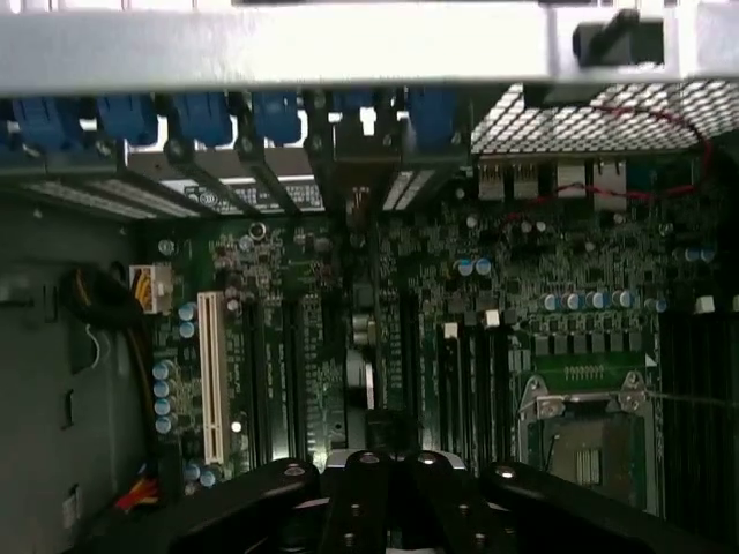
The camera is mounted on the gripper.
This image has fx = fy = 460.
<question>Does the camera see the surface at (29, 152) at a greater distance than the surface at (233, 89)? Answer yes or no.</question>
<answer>Yes.</answer>
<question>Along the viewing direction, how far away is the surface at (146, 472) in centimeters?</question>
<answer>Roughly 21.4 centimetres from the viewpoint.</answer>
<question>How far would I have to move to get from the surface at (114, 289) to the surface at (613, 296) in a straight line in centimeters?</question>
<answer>Around 25.0 centimetres, point to point.</answer>
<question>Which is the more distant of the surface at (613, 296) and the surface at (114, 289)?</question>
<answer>The more distant is the surface at (613, 296).</answer>
